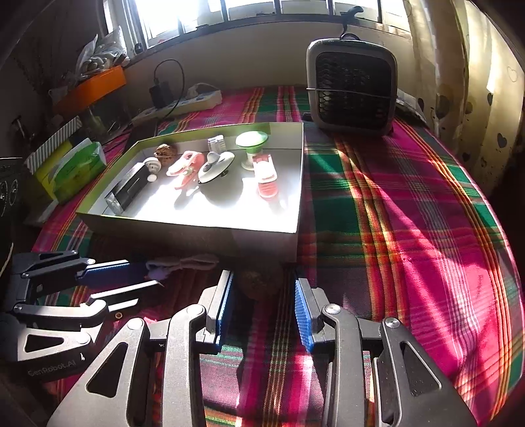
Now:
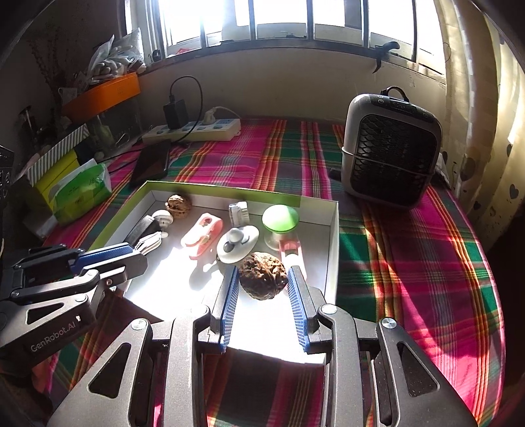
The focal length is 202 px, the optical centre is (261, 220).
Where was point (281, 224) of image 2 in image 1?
[252, 141]
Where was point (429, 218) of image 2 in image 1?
[405, 145]
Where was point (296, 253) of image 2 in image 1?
[267, 161]
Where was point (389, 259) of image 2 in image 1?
[365, 171]
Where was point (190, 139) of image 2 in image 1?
[175, 113]
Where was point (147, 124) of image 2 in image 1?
[135, 111]
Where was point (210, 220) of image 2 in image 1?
[192, 155]
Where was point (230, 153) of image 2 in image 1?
[212, 116]
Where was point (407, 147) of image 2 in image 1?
[363, 75]
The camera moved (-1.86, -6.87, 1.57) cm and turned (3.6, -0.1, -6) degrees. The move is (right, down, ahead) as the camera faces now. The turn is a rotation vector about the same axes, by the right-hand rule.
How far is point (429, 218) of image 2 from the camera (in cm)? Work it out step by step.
In image 1: (405, 145)
Lens distortion: too large to triangulate
Estimated depth ≈ 20.9 cm
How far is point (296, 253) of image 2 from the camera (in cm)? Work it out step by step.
In image 1: (267, 161)
Lens distortion: small
With the camera's turn undone = (267, 161) rotated by (-3.6, 0.1, 6) degrees = (273, 175)
Parallax in y = 175 − 253 = -78 px
Pixels from centre = 175 − 220 = -45 px
Depth = (focal length × move down − pixels from centre × move ahead) / parallax = (202 × (-6.87) − (-45) × 1.57) / (-78) = (-1387.74 − (-70.65)) / (-78) = -1317.09 / (-78) = 16.9 cm
